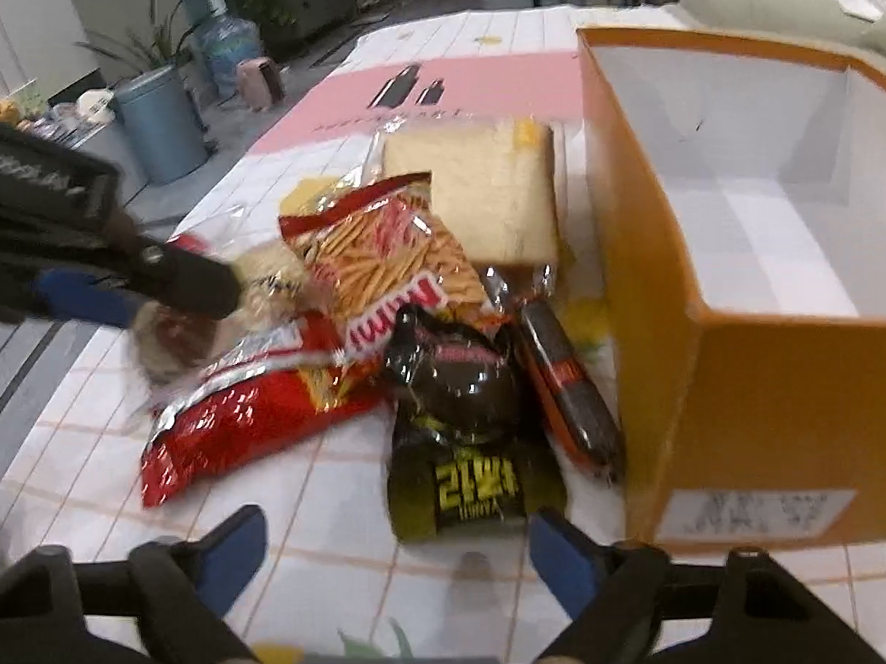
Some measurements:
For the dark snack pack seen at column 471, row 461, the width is 0.063 meters.
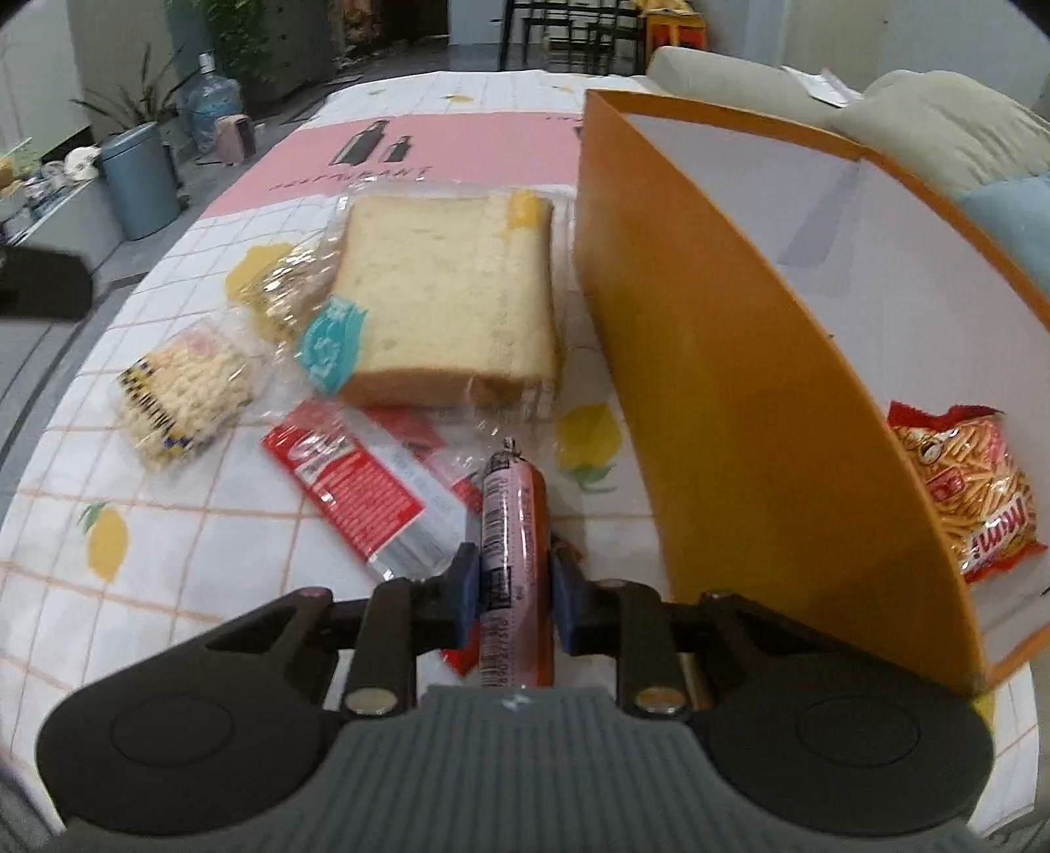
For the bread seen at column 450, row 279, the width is 0.076 meters.
